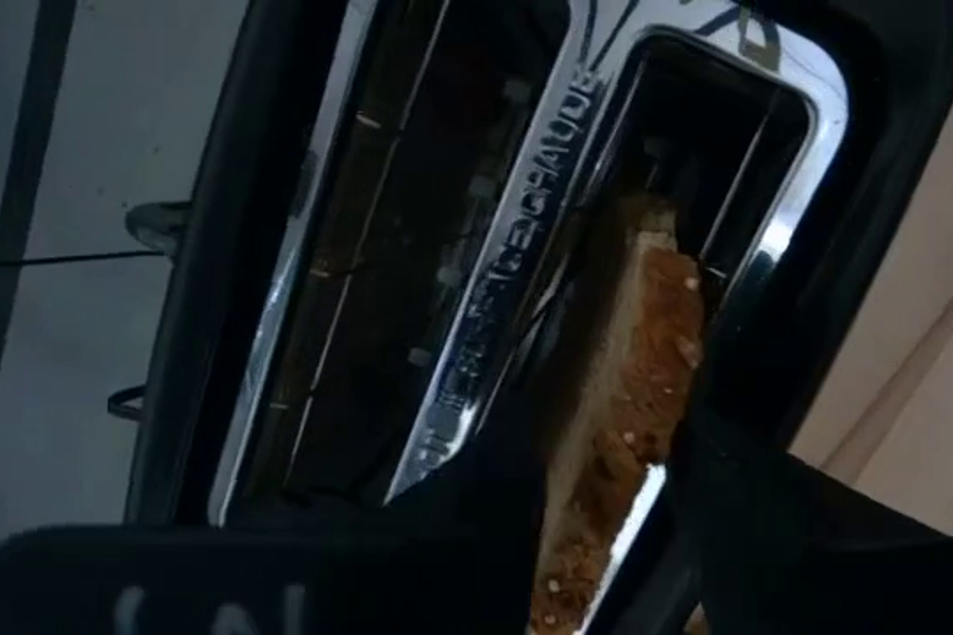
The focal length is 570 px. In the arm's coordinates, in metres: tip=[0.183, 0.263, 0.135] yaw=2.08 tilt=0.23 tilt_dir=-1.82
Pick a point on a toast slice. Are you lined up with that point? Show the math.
Toast slice: at (634, 381)
Going straight down, the gripper lands at: (616, 422)
Offset right in the picture ≈ 0.004 m
Offset up in the picture ≈ 0.016 m
Picture right, in the arm's axes = (cos(yaw), sin(yaw)) = (cos(2.08), sin(2.08)) = (-0.487, 0.873)
Picture up, in the arm's axes = (-sin(yaw), cos(yaw)) = (-0.873, -0.487)
Move = offset right * picture right + offset up * picture up = 0.004 * (-0.487, 0.873) + 0.016 * (-0.873, -0.487) = (-0.016, -0.004) m
Goal = tip + move = (0.183, 0.263) + (-0.016, -0.004) = (0.167, 0.259) m
Length of the move = sqrt((-0.016)^2 + (-0.004)^2) = 0.016 m
Lined up (within 0.02 m)? 0.016 < 0.02, so yes
